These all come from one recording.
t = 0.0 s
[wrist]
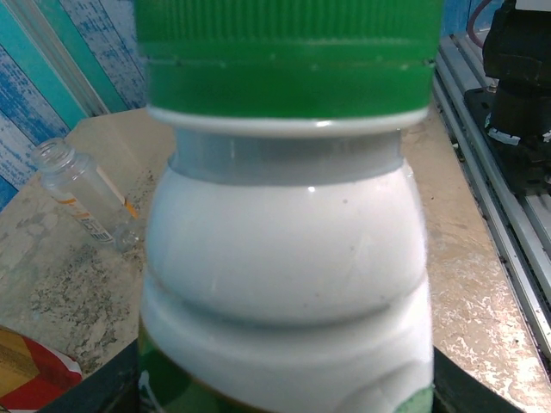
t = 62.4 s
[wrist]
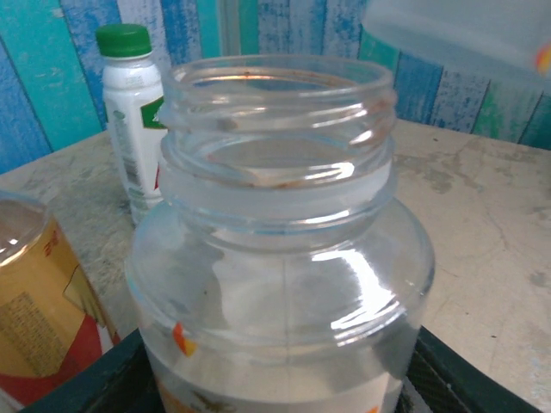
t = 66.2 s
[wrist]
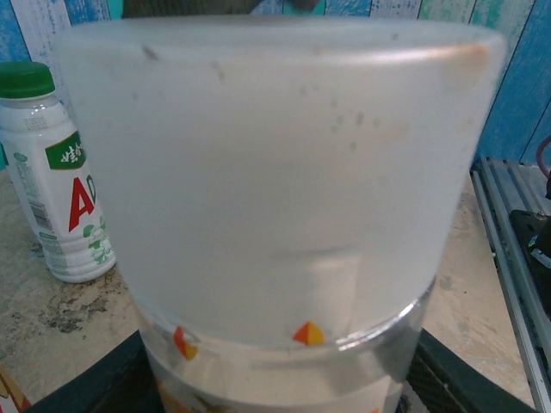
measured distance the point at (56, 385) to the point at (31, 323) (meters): 0.07
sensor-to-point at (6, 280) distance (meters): 0.34
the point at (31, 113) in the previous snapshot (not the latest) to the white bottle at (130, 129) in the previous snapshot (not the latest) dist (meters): 0.32
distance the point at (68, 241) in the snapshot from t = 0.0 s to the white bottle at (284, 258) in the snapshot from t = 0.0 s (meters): 0.51
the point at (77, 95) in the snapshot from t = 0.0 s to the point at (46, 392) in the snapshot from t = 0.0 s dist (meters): 0.68
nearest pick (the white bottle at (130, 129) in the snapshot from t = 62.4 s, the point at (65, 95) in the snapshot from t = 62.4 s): white bottle at (130, 129) in the snapshot from t = 62.4 s
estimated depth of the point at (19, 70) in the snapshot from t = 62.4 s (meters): 0.46
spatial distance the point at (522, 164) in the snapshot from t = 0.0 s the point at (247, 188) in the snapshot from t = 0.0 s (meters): 0.41
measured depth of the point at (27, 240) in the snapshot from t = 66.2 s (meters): 0.39
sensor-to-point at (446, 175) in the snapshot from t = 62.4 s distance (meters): 0.48
